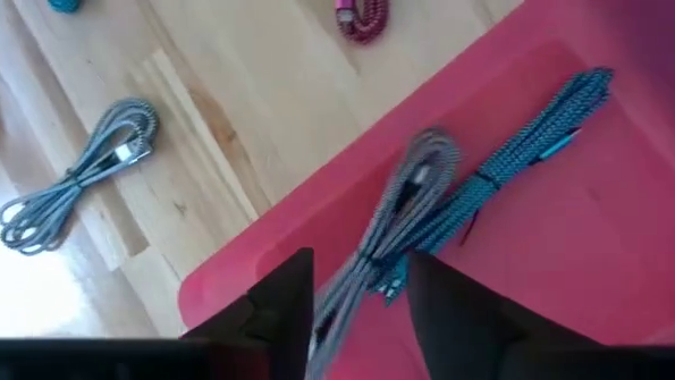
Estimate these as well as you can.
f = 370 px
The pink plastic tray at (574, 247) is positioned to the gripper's right.
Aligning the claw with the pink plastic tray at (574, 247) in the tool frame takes 131 mm to the right and 37 mm down.
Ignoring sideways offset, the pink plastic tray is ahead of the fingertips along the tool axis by 91 mm.
